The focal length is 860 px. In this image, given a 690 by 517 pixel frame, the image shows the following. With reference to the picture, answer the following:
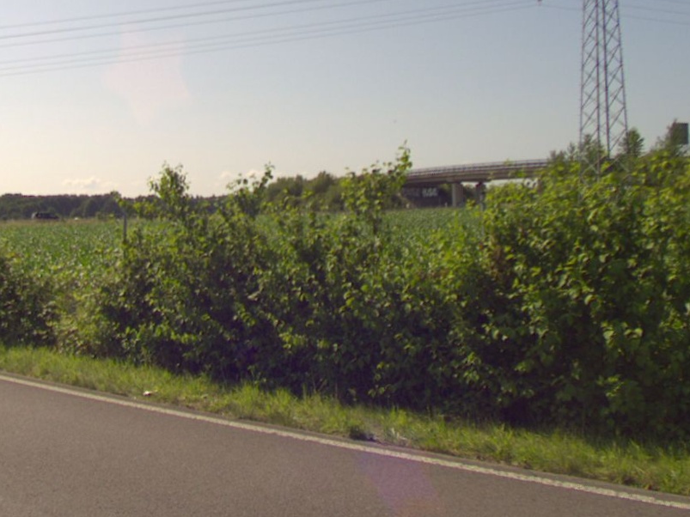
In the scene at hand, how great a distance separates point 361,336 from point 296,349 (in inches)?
27.1

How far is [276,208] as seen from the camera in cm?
901

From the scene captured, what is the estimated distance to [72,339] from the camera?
10.9 meters

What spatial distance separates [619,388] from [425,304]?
1.75 metres

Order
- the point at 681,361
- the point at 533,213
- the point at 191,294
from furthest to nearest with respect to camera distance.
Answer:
1. the point at 191,294
2. the point at 533,213
3. the point at 681,361

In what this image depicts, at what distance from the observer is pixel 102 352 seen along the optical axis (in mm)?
11055

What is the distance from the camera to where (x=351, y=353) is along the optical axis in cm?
858

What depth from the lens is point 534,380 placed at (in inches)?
309

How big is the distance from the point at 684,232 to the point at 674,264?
0.31 metres

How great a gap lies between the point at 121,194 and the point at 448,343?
4203 mm

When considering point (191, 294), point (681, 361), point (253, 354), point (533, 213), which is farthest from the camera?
point (191, 294)

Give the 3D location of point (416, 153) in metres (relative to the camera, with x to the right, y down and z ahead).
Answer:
(0.66, -1.01, 8.74)

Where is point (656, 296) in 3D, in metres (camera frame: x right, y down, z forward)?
(2.38, 0.28, 7.39)

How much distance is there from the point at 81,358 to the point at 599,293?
254 inches

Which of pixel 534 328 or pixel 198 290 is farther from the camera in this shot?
pixel 198 290

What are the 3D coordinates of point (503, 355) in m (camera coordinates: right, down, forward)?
(1.35, 0.83, 8.10)

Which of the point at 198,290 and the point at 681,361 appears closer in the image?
the point at 681,361

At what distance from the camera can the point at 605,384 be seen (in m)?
7.65

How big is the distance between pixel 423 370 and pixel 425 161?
2.06m

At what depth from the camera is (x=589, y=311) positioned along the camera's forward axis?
24.9ft

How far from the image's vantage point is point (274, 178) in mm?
9825

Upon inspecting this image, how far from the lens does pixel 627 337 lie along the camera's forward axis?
7205 millimetres
